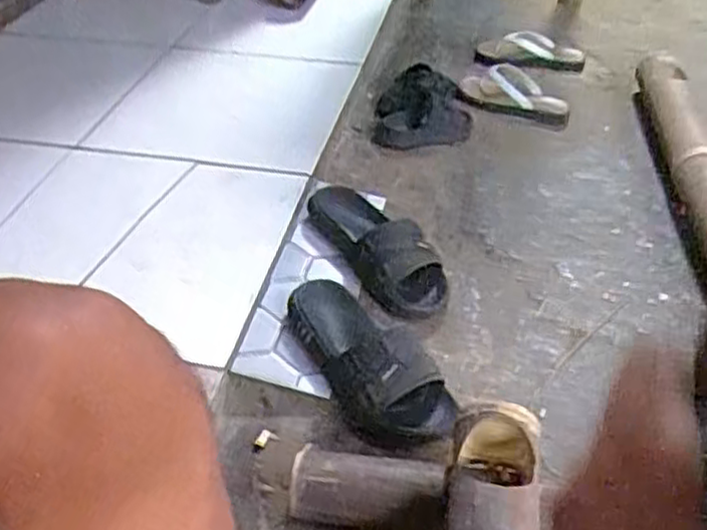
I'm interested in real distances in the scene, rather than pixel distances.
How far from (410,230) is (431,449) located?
0.32 meters

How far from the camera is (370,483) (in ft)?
2.32

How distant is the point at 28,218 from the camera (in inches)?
45.53

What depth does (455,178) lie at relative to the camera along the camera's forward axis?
3.985 ft

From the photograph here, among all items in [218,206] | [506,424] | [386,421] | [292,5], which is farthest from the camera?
[292,5]

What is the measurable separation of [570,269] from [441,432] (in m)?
0.41

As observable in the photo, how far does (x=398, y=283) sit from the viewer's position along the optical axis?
3.175 feet

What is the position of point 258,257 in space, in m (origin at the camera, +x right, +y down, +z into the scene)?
(-0.139, -0.011, 1.080)

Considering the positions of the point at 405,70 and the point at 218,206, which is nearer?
the point at 218,206

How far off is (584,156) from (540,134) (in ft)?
0.43

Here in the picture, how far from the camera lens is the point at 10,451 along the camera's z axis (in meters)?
0.27

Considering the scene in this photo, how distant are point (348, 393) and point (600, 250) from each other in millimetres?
503

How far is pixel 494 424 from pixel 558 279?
40.2cm

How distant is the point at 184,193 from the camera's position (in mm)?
1108

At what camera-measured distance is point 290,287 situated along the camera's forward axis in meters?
0.94

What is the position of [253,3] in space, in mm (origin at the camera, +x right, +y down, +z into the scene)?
(-211, -553, 1558)

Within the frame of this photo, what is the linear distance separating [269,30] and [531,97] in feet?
1.87

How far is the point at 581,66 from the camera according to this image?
1.58 m

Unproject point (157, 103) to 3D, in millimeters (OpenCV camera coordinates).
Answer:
(-430, -353, 1614)

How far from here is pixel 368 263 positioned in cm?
99.8

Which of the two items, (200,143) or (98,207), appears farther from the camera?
(200,143)

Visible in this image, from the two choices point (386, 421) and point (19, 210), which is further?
point (19, 210)

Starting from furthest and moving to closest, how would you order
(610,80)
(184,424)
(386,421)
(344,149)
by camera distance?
(610,80) > (344,149) > (386,421) > (184,424)
